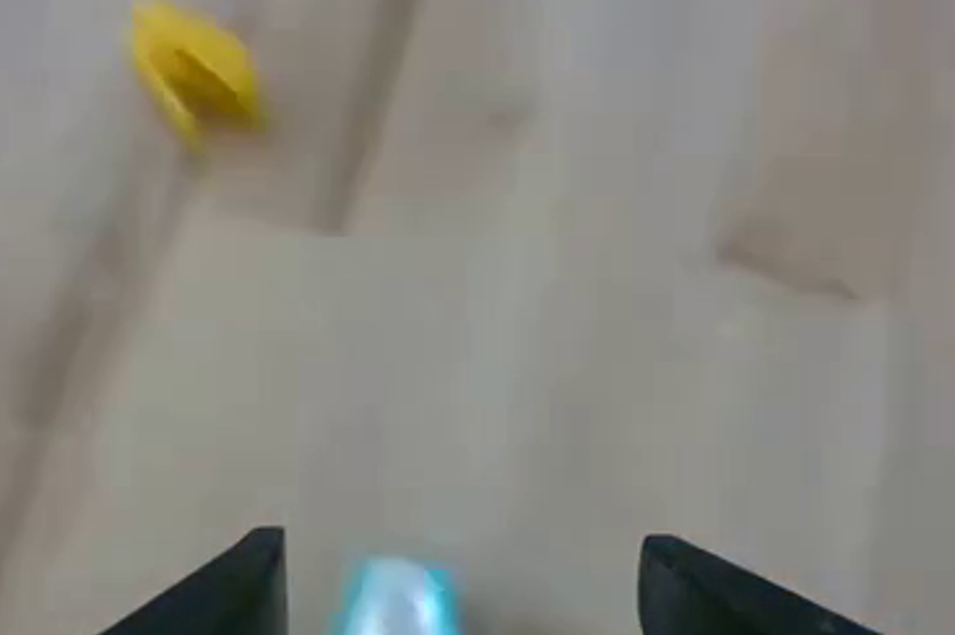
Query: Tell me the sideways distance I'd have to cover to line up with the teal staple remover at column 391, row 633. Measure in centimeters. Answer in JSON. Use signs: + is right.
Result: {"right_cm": -1.0}
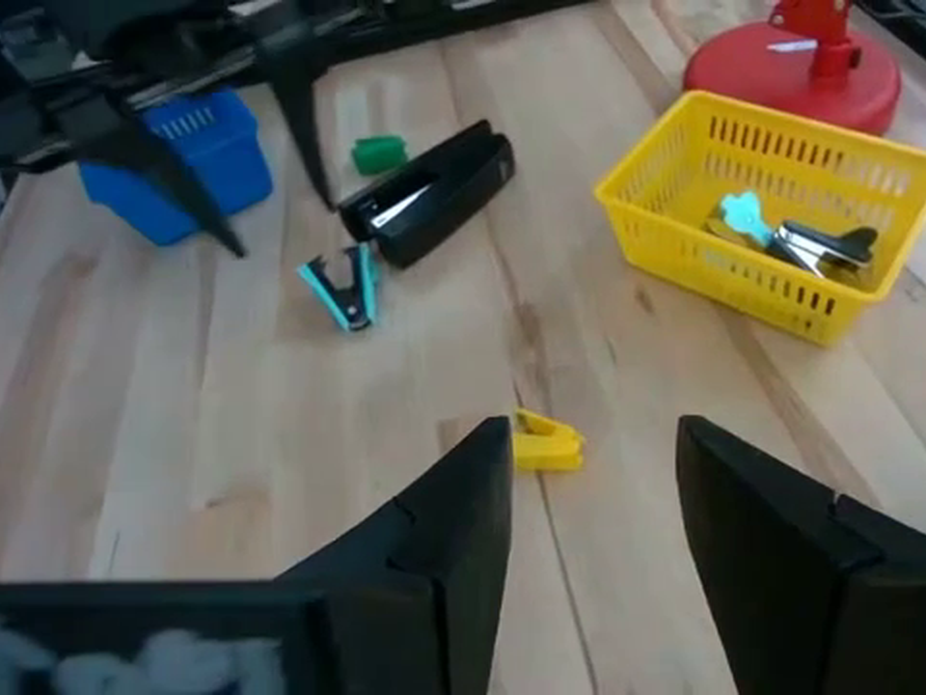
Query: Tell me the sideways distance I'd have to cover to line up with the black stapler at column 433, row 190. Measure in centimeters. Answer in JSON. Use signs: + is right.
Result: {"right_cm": -8.5}
